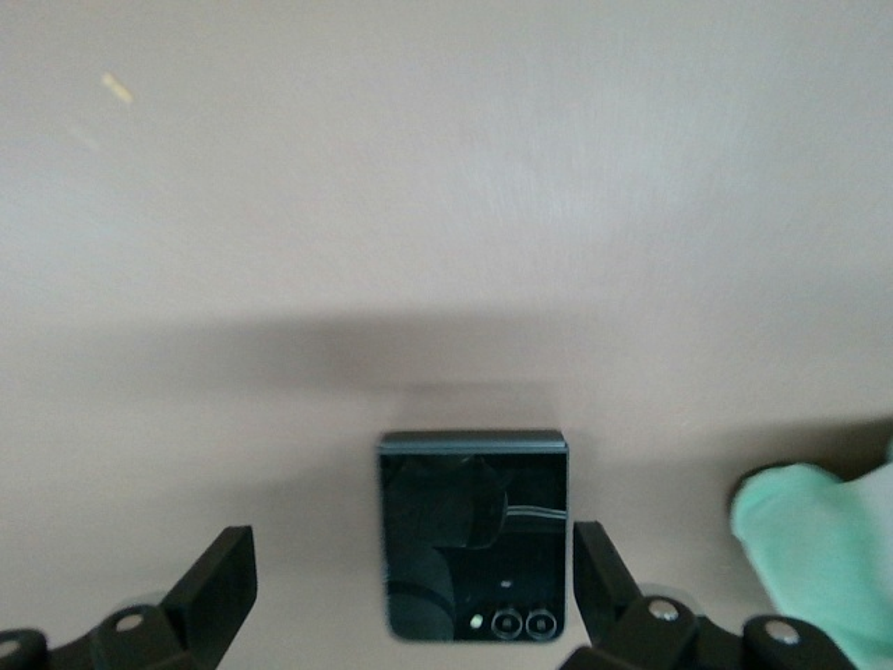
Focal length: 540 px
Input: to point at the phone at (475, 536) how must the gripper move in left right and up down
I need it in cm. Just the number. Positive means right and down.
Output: (2.0, 1.6)
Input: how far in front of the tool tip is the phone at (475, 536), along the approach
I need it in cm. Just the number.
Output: 2.9
